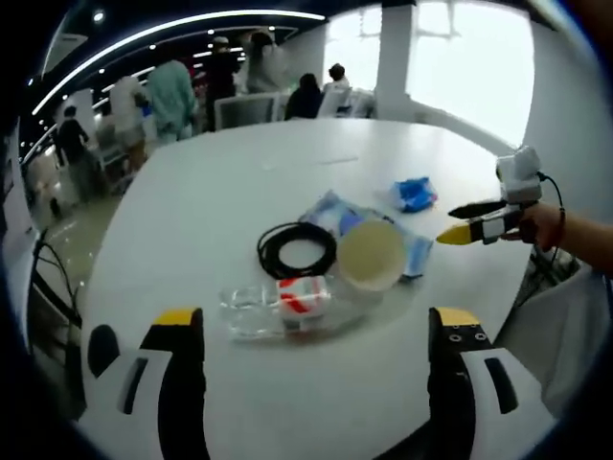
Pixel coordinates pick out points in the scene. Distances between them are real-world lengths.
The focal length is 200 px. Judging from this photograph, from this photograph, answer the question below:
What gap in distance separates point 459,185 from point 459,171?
17.7cm

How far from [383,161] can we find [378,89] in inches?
40.88

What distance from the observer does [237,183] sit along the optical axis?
0.45 metres

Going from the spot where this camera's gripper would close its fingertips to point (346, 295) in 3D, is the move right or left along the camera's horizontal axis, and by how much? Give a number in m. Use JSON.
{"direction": "right", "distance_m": 0.035}

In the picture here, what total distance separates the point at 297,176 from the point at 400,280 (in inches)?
13.23

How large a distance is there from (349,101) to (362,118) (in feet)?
1.53

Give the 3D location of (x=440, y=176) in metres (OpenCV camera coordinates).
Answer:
(0.412, -0.159, 0.561)

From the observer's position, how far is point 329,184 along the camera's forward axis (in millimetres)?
457

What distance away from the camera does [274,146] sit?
0.66m

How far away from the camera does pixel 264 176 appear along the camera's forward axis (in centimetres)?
47.7

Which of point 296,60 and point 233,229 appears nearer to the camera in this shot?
point 233,229

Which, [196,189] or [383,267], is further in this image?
[196,189]

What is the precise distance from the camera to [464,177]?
593mm

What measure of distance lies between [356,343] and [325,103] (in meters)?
2.04

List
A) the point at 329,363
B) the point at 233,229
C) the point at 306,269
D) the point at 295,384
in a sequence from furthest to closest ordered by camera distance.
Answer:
the point at 233,229 → the point at 306,269 → the point at 329,363 → the point at 295,384

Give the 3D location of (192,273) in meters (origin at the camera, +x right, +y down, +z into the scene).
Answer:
(-0.176, 0.070, 0.251)

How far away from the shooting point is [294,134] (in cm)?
78.0

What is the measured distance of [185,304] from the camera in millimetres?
212

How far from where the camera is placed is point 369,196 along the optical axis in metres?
0.43

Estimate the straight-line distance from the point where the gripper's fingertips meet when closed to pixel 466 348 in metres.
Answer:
0.10

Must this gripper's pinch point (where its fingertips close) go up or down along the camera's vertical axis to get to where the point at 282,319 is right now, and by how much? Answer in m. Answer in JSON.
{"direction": "down", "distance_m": 0.038}

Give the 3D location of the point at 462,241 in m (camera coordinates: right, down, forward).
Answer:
(0.190, 0.020, 0.210)

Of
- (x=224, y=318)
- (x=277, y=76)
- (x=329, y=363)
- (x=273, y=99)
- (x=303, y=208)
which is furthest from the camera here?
(x=277, y=76)

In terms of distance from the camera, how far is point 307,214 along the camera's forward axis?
339 millimetres

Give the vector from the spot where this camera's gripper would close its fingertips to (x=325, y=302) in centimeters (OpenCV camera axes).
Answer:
(1.3, 2.2, 5.8)

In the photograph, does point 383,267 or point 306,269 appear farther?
point 306,269

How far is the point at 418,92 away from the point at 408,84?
18.9cm
